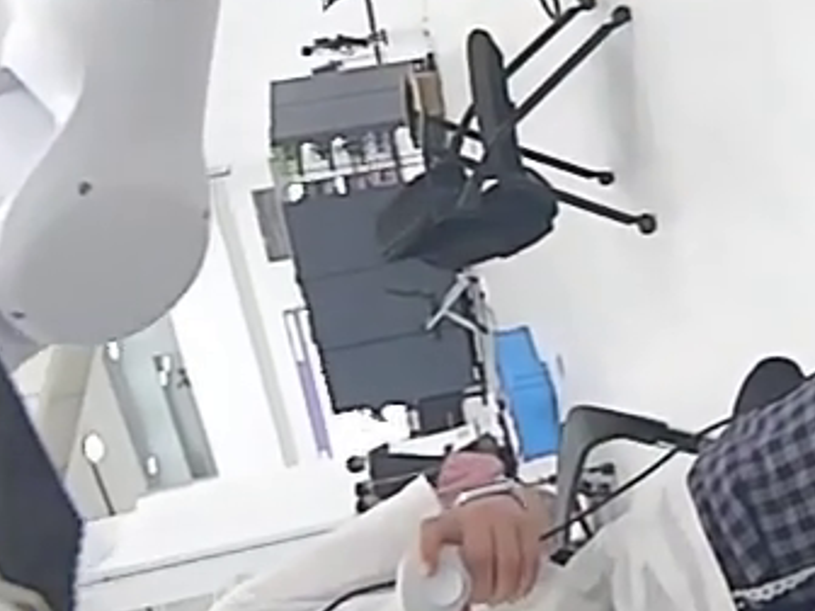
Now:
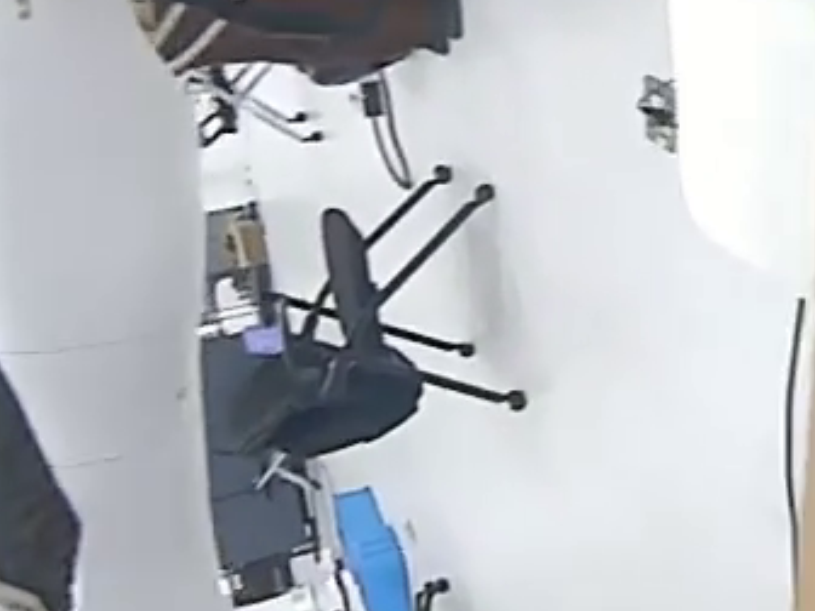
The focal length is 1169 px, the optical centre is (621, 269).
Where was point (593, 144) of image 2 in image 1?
out of view
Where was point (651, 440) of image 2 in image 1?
[763, 255]
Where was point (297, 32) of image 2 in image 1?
out of view
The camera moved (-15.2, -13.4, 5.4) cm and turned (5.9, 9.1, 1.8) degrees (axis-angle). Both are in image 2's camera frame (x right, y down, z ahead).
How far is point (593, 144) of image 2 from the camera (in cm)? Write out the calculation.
In image 1: out of view, so can't triangulate
Depth ~ 244.5 cm
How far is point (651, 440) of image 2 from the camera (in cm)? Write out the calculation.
In image 1: (763, 255)
Lens distortion: small
With the camera's turn undone = (763, 255) rotated by (-5.9, -9.1, -1.8) degrees = (578, 374)
Shift in x = 578 - 651 = -73 px
Pixels from centre = 578 - 621 = -43 px
Depth = (focal length * move right - pixels from centre * move ahead) / shift = (1169 * (-15.2) - (-43) * 5.4) / (-73) = (-17768.8 - (-232.2)) / (-73) = -17536.6 / (-73) = 240.2 cm
